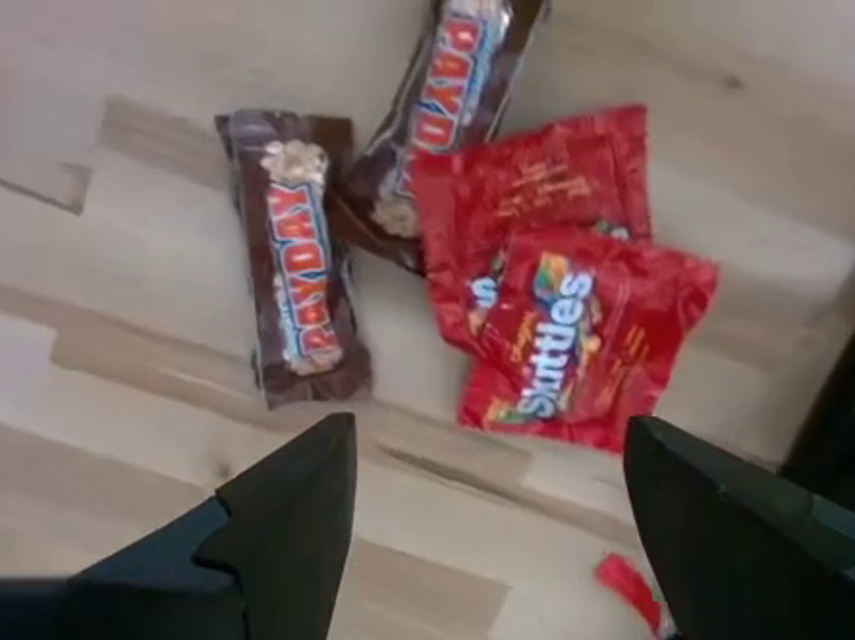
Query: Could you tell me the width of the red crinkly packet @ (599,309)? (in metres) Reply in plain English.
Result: Measured across, the red crinkly packet @ (599,309) comes to 0.070 metres.
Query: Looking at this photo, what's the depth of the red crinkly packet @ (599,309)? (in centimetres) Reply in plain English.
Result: From the viewpoint of this photo, the red crinkly packet @ (599,309) is 21.4 centimetres away.
